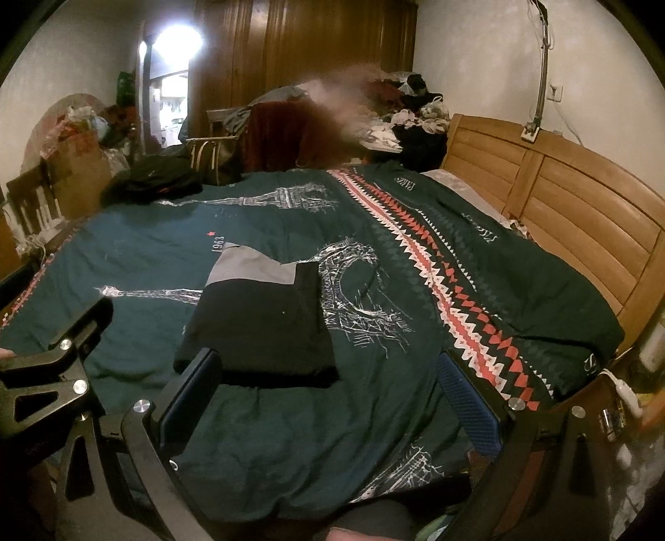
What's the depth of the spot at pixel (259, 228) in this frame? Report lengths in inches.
Its depth is about 30.3 inches.

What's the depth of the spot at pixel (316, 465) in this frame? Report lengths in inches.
Its depth is about 10.7 inches.

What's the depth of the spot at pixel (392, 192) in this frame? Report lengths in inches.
Its depth is about 41.6 inches.

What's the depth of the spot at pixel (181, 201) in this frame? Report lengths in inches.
Its depth is about 36.7 inches.

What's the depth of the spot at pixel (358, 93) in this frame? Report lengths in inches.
Its depth is about 57.1 inches.

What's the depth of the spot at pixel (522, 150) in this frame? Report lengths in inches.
Its depth is about 30.5 inches.

